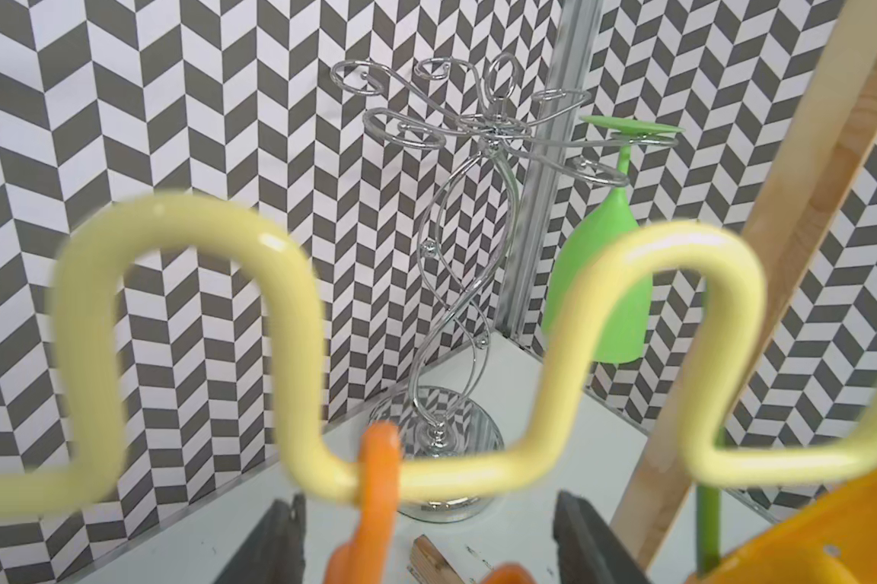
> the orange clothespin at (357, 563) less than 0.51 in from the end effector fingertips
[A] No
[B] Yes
A
